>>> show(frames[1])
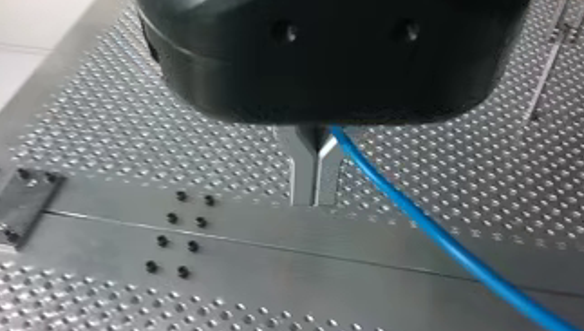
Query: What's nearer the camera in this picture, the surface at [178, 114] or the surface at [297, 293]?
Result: the surface at [297, 293]
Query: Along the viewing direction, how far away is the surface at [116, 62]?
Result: 73.8 cm
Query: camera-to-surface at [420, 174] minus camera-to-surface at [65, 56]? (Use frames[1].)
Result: -14.0 cm
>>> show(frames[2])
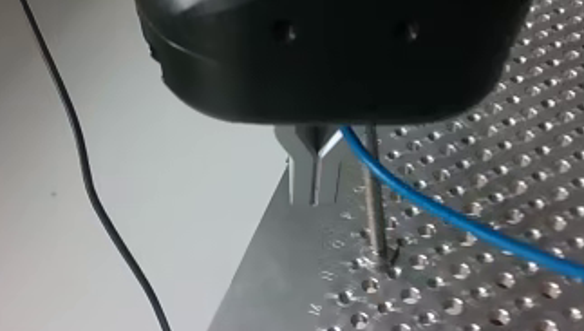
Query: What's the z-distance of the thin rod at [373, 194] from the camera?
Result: 25.1 cm
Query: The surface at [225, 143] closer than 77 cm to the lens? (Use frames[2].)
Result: no
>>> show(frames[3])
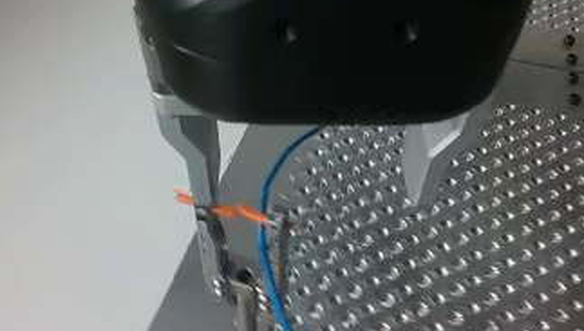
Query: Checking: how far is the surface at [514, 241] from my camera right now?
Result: 37.3 cm
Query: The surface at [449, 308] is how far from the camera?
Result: 33.7 cm
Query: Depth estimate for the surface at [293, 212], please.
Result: 38.5 cm
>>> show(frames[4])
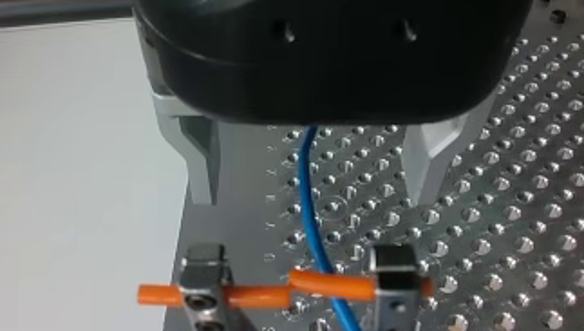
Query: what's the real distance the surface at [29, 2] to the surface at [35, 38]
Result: 10.0 cm
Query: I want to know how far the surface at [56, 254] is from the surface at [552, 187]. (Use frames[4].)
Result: 27.0 cm
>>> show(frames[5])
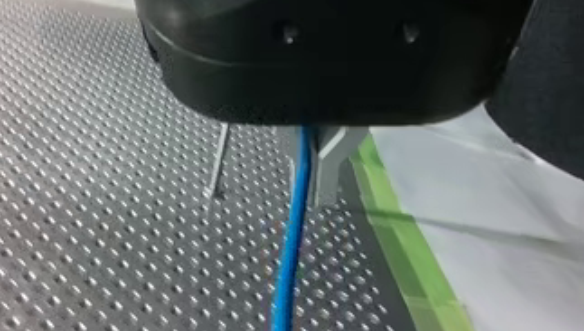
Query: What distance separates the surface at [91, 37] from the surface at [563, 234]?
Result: 63.3 cm
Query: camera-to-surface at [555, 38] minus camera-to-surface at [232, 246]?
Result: 38.1 cm
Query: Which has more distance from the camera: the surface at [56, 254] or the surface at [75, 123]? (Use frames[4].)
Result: the surface at [75, 123]
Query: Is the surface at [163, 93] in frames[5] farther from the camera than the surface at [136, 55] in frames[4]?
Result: yes
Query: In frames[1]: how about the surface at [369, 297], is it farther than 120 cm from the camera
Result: no
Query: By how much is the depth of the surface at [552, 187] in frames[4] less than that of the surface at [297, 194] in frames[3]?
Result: 10.2 cm
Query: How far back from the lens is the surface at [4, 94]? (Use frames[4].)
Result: 42.1 cm
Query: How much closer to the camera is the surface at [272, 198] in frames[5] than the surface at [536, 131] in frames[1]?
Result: 13.8 cm
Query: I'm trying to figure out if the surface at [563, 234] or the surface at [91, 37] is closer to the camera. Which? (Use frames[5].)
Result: the surface at [563, 234]
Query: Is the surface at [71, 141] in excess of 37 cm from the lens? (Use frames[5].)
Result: yes
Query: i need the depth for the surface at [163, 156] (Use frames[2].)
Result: 142.3 cm
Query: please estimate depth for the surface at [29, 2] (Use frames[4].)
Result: 55.1 cm
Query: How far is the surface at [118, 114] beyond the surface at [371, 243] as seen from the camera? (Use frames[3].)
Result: 10.7 cm
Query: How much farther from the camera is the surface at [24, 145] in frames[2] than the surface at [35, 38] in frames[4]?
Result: 103.5 cm
